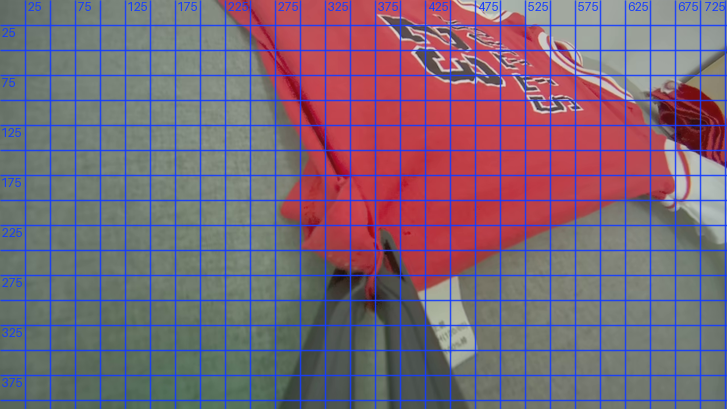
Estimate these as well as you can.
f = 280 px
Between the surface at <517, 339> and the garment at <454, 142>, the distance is 9.3 cm.
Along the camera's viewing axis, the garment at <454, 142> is 14.4 cm out.
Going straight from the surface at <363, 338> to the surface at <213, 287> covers 5.0 cm.
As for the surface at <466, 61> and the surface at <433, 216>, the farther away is the surface at <466, 61>.
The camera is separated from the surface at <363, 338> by 9.1 cm.
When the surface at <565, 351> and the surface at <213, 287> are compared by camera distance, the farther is the surface at <565, 351>.
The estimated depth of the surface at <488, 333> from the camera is 10.8 cm.
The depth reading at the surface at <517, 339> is 11.2 cm.
